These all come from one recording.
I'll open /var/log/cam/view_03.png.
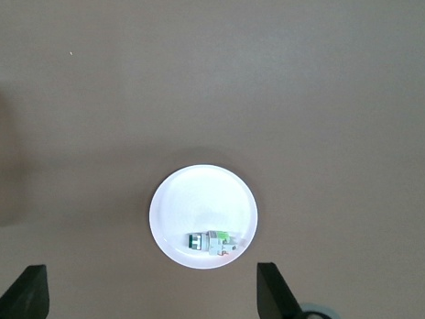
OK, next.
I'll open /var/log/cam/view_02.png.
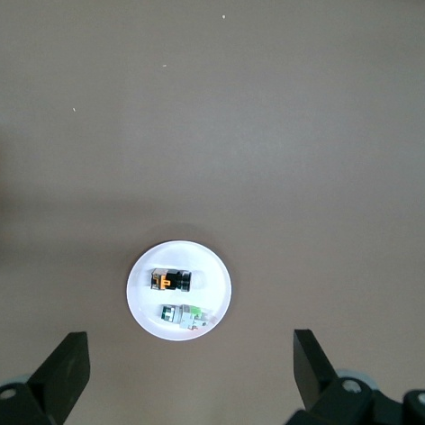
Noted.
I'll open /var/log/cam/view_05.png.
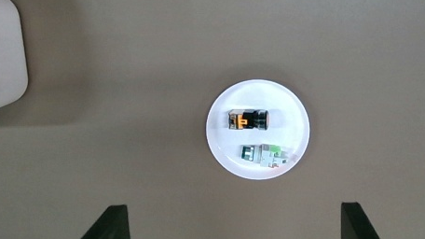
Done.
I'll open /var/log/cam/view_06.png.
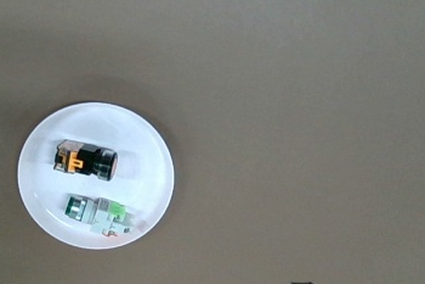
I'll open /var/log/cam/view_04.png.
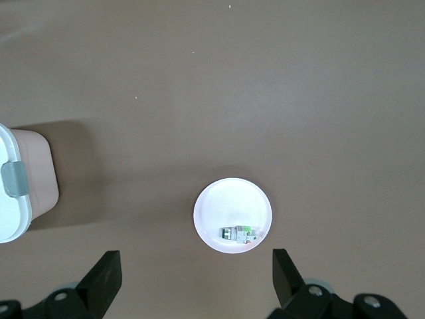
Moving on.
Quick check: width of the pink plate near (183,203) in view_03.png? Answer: 18.6 cm
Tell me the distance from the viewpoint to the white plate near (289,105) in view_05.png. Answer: 64.5 cm
